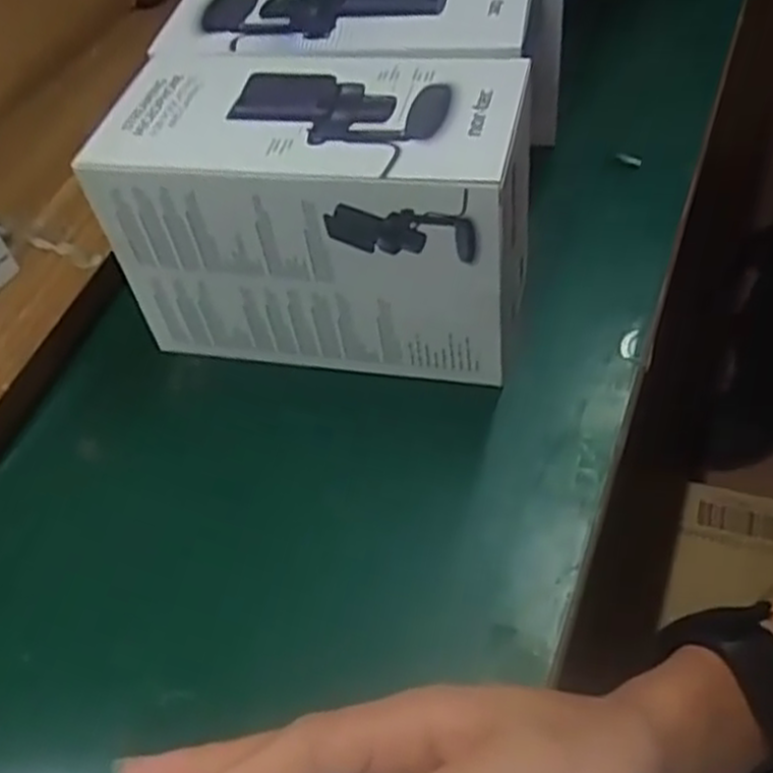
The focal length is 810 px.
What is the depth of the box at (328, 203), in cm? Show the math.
Edge pixels: (73, 168), (529, 168)
Actual size ≈ 27.1 cm
Apparent size = 529 - 73 = 456 px
Depth = focal length · actual size / apparent size = 810 · 27.1 / 456 = 48.1 cm
